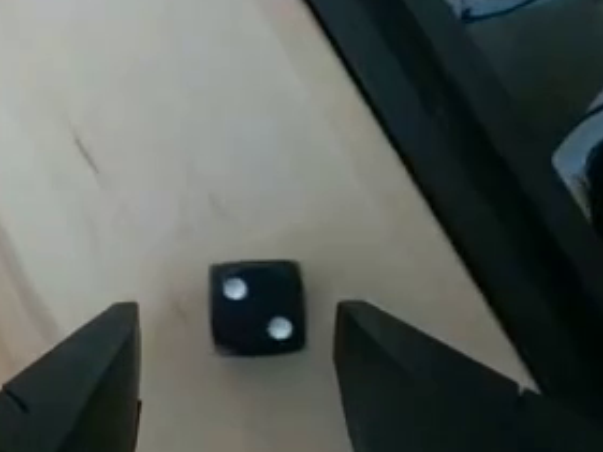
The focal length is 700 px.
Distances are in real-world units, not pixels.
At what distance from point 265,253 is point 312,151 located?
1.8cm

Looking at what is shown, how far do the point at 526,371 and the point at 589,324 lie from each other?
0.039 ft

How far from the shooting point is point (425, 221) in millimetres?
115

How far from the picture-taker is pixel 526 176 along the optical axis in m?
0.115

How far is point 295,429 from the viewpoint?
0.360 feet

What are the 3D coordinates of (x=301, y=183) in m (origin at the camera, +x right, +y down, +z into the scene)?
(0.000, -0.007, 0.114)

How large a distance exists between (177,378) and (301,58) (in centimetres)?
5.6

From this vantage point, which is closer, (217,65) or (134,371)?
(134,371)

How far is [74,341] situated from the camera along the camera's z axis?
8.4cm

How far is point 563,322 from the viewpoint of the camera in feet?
0.376

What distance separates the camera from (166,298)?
0.361 ft

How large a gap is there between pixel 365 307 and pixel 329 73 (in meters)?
0.038

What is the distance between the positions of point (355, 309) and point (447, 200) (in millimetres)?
24

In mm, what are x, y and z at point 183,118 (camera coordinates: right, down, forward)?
(-20, -18, 113)

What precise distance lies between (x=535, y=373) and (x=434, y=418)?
41 mm

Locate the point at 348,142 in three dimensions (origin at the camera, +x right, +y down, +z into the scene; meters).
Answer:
(0.007, -0.014, 0.115)

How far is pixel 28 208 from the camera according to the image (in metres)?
0.109

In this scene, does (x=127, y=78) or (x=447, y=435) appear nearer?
(x=447, y=435)

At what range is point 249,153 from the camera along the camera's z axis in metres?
0.113

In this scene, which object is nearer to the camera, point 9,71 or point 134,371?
point 134,371

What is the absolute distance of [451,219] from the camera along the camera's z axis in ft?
0.377
